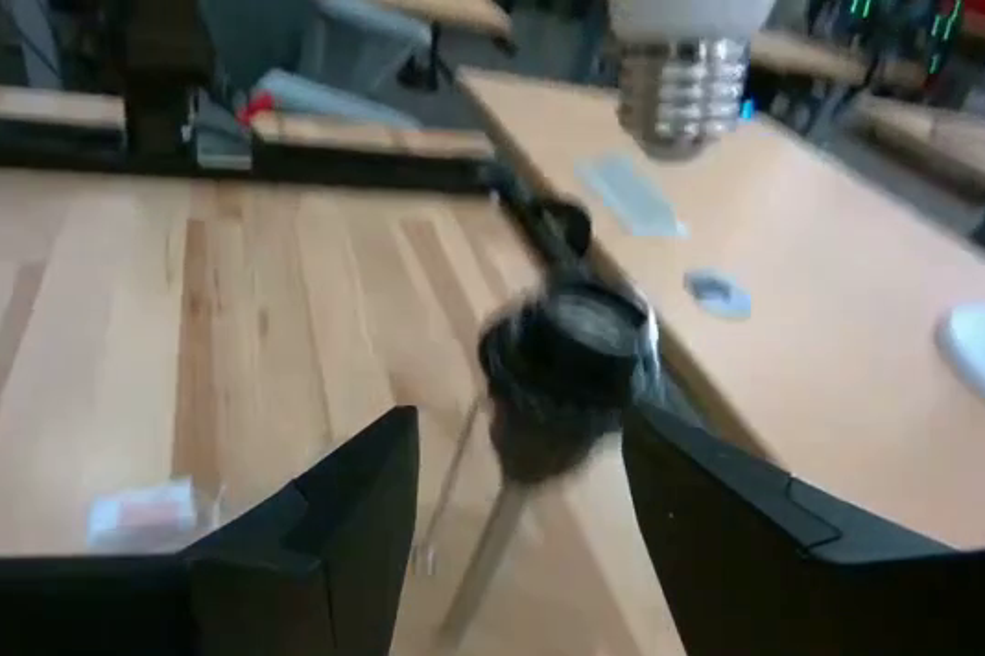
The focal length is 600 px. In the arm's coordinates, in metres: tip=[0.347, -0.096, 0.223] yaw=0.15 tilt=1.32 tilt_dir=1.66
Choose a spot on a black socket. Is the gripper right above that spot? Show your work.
Black socket: pixel (569, 351)
Where the gripper would land: below the image
Offset right in the image ≈ 0.011 m
Offset up in the image ≈ 0.036 m
Image right, in the arm's axes = (cos(yaw), sin(yaw)) = (cos(0.15), sin(0.15)) = (0.989, 0.149)
Image up, in the arm's axes = (-sin(yaw), cos(yaw)) = (-0.149, 0.989)
Move = offset right · image right + offset up · image up = 0.011 · (0.989, 0.149) + 0.036 · (-0.149, 0.989) = (0.006, 0.037) m
Target = tip + move = (0.347, -0.096) + (0.006, 0.037) = (0.353, -0.059) m
Distance to move = √(0.006² + 0.037²) = 0.037 m
Lined up (within 0.02 m)? 0.037 ≥ 0.02, so no
